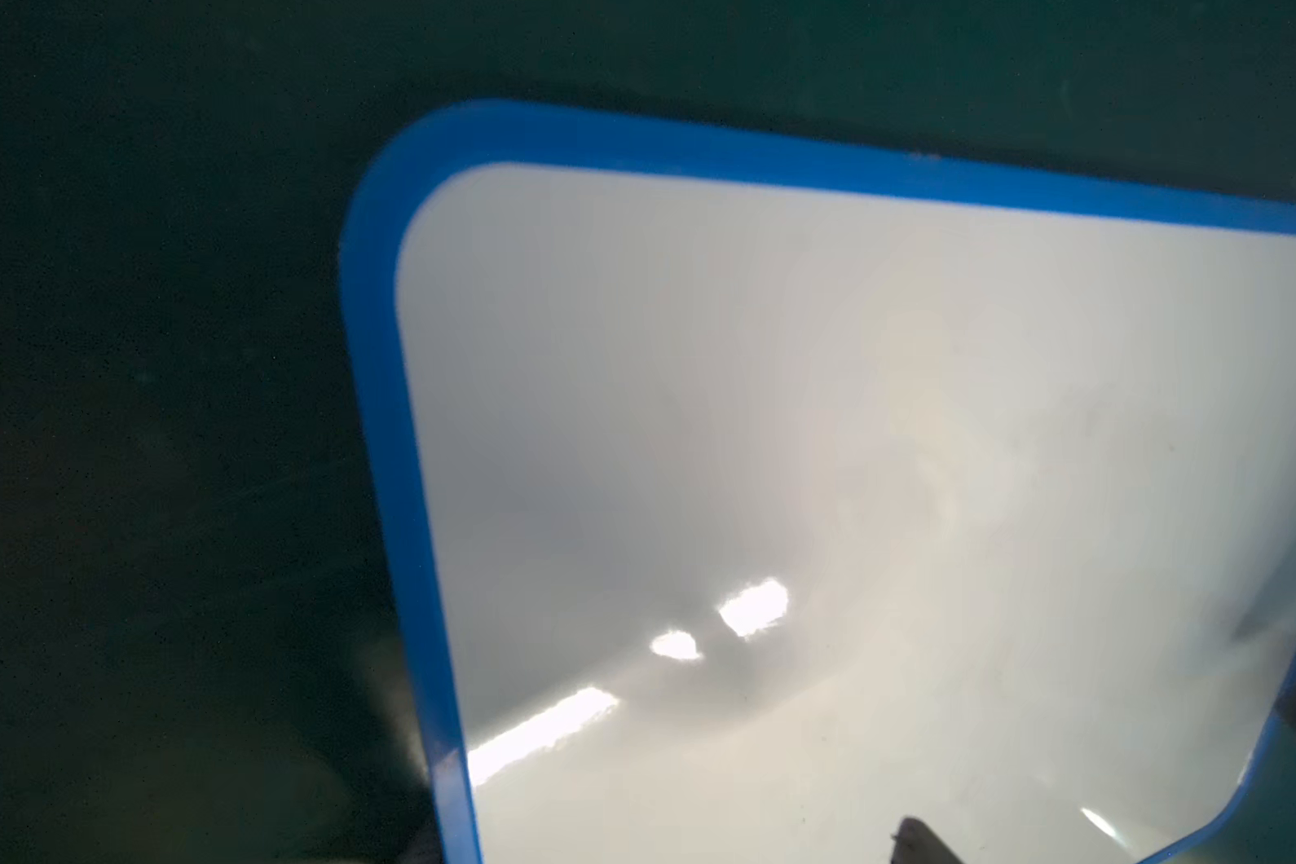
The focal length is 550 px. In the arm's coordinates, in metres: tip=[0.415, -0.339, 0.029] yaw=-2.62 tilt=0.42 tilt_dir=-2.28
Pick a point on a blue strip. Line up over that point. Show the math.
Blue strip: at (488, 131)
Spot straight below the gripper: (649, 760)
Error right in the picture ≈ -0.020 m
Error up in the picture ≈ 0.097 m
Picture right, in the arm's axes = (cos(yaw), sin(yaw)) = (cos(-2.62), sin(-2.62)) = (-0.867, -0.498)
Picture up, in the arm's axes = (-sin(yaw), cos(yaw)) = (0.498, -0.867)
Move = error right · picture right + error up · picture up = -0.020 · (-0.867, -0.498) + 0.097 · (0.498, -0.867) = (0.066, -0.074) m
New position = tip + move = (0.415, -0.339) + (0.066, -0.074) = (0.481, -0.413) m
Length of the move = √(0.066² + (-0.074)²) = 0.099 m
Lined up before moving (within 0.02 m)? 0.099 ≥ 0.02, so no
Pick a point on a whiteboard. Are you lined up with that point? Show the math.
Whiteboard: at (874, 468)
Spot straight below the gripper: (649, 760)
Error right in the picture ≈ 0.042 m
Error up in the picture ≈ 0.052 m
Picture right, in the arm's axes = (cos(yaw), sin(yaw)) = (cos(-2.62), sin(-2.62)) = (-0.867, -0.498)
Picture up, in the arm's axes = (-sin(yaw), cos(yaw)) = (0.498, -0.867)
Move = error right · picture right + error up · picture up = 0.042 · (-0.867, -0.498) + 0.052 · (0.498, -0.867) = (-0.011, -0.066) m
New position = tip + move = (0.415, -0.339) + (-0.011, -0.066) = (0.404, -0.405) m
Length of the move = √((-0.011)² + (-0.066)²) = 0.067 m
Lined up (within 0.02 m)? 0.067 ≥ 0.02, so no
